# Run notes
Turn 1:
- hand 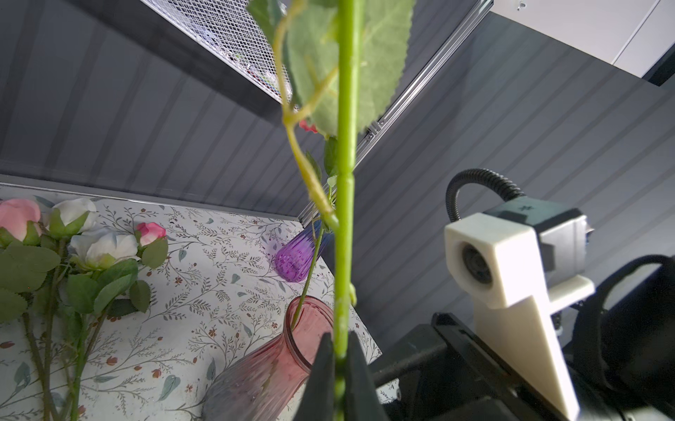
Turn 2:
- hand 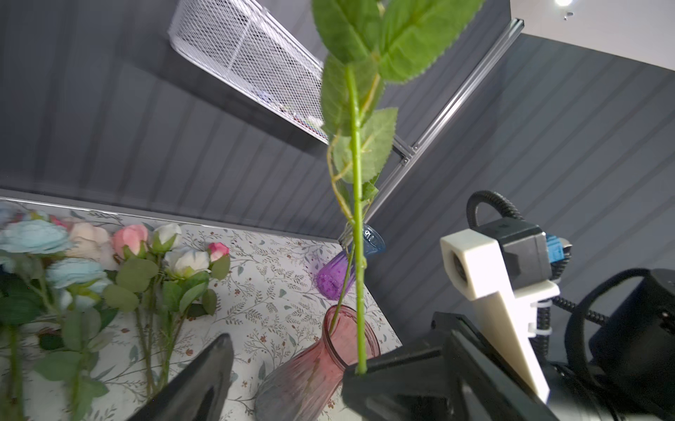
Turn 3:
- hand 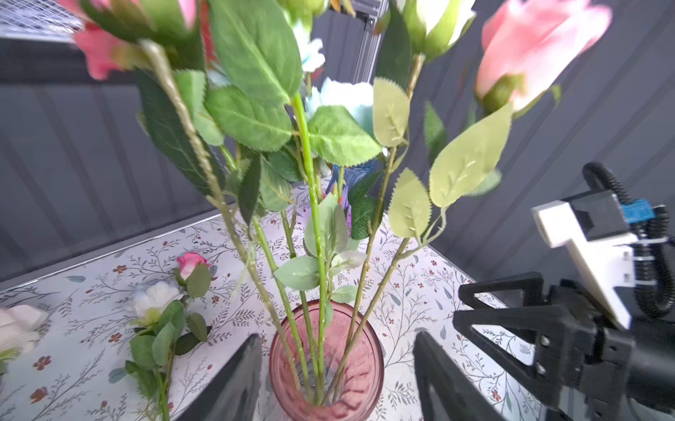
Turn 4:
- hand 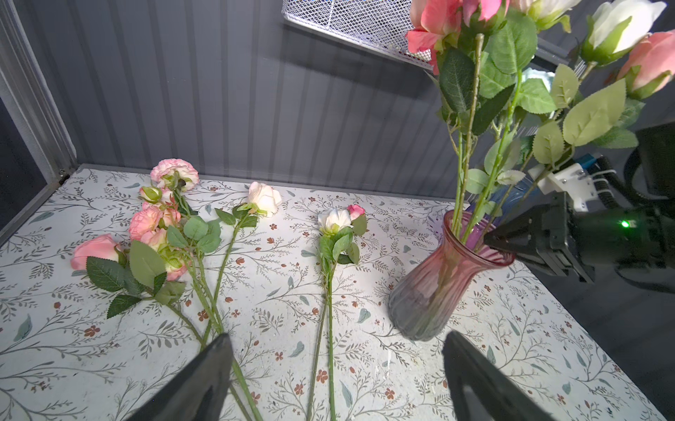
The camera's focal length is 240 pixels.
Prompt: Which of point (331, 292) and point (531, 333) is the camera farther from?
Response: Point (531, 333)

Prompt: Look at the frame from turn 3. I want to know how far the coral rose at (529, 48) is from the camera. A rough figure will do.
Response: 103 millimetres

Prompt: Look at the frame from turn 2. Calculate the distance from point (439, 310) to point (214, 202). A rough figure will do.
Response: 756 millimetres

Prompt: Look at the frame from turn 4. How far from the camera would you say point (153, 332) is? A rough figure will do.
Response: 327 millimetres

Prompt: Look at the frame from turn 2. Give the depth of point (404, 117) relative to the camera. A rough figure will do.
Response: 790 millimetres

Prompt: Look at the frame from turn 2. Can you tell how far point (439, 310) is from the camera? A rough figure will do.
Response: 781 millimetres

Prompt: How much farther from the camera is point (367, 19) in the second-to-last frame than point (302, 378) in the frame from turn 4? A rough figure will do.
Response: 281 millimetres

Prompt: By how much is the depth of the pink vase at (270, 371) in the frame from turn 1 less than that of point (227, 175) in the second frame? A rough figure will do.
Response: 319 millimetres

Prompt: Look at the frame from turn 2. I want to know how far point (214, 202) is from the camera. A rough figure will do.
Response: 640 millimetres

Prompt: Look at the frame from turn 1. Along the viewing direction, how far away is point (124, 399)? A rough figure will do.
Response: 297 millimetres

